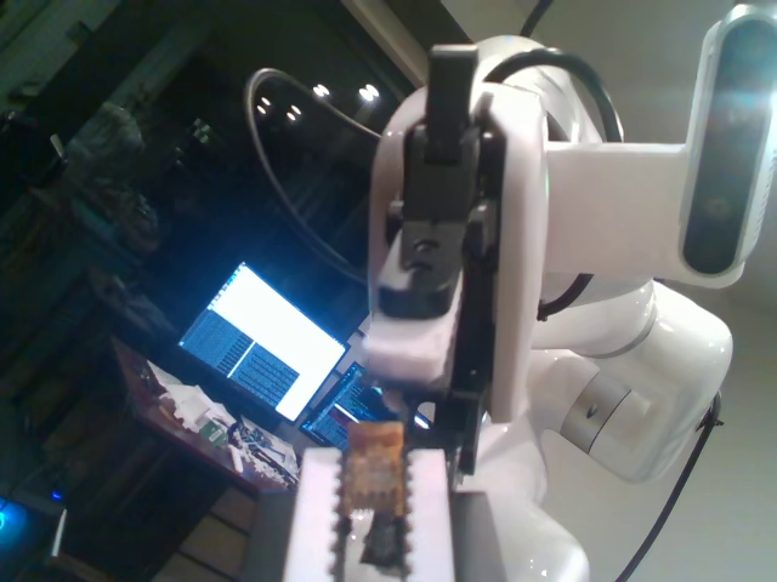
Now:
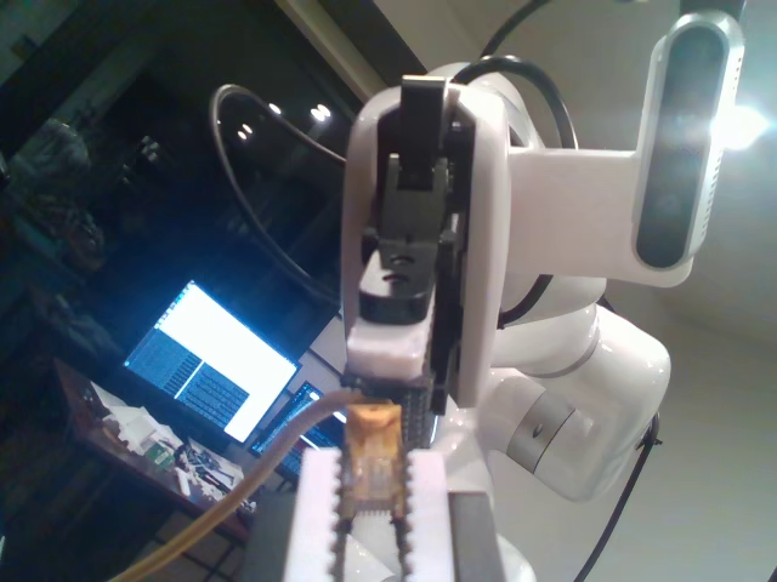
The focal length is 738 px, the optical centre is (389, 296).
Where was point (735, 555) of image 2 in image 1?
out of view
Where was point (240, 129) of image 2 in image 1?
[289, 110]
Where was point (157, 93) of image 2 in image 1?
[208, 76]
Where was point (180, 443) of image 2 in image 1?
[233, 421]
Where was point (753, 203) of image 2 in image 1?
out of view
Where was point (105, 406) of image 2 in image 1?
[161, 385]
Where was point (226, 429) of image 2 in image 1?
[277, 408]
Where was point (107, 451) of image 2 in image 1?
[163, 428]
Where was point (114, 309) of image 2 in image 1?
[168, 290]
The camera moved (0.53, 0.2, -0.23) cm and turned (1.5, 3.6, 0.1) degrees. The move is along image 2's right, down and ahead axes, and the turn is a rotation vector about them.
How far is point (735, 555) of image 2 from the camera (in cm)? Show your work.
Same point in image 1: out of view, so can't triangulate
Depth: about 253.4 cm
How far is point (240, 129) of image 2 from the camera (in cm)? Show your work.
Same point in image 1: (289, 110)
Lens distortion: small
With the camera's turn undone = (289, 110) rotated by (-1.5, -3.6, -0.1) degrees = (242, 129)
Disparity in x = 242 - 240 = 2 px, too small to triangulate
Depth: about 302.6 cm
